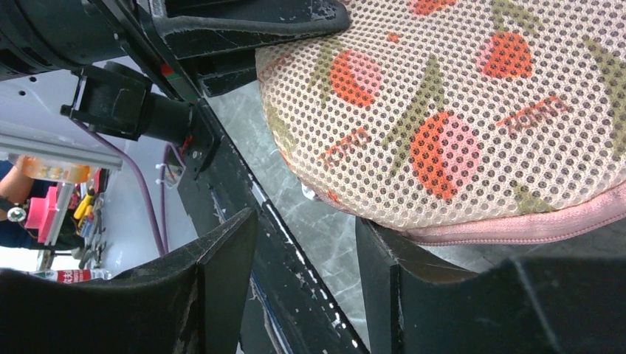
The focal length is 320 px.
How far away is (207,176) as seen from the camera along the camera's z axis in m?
0.42

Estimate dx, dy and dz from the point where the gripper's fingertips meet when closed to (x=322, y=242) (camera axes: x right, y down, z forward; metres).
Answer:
(0.009, 0.037, 0.116)

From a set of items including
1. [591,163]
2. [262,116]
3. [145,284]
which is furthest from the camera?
[262,116]

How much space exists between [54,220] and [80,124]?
3.320 feet

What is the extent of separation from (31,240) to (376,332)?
5.532ft

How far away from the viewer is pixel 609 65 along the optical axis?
10.3cm

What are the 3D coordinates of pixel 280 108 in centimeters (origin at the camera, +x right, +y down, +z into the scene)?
(-1.7, -2.9, 13.7)

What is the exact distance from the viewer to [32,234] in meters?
1.18

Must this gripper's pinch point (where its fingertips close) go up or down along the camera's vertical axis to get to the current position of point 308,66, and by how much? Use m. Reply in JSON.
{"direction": "up", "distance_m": 0.066}

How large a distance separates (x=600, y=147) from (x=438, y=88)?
5.1cm

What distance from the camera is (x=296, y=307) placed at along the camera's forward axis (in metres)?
0.27

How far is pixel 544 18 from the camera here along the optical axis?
0.366ft

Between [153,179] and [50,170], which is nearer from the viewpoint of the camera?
[153,179]

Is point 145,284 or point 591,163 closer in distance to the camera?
point 145,284

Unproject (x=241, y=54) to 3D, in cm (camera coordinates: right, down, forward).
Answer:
(-3.7, -5.8, 15.5)

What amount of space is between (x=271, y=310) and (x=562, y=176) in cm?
25.7

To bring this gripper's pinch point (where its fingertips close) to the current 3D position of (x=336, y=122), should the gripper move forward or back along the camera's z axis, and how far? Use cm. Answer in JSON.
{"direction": "back", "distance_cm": 2.4}

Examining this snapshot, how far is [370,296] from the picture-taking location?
102 millimetres

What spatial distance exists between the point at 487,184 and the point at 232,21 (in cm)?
11.4

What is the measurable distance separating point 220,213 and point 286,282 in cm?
13.7

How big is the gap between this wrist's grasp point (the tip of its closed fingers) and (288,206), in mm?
156

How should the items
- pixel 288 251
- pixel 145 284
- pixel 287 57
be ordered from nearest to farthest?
pixel 145 284 < pixel 287 57 < pixel 288 251

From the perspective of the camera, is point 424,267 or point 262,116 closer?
point 424,267

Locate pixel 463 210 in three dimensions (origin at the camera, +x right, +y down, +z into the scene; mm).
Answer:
(46, 11, 103)

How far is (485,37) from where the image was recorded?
0.381 ft

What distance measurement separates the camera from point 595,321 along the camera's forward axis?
0.03 m

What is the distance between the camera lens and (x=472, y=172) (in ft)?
0.34
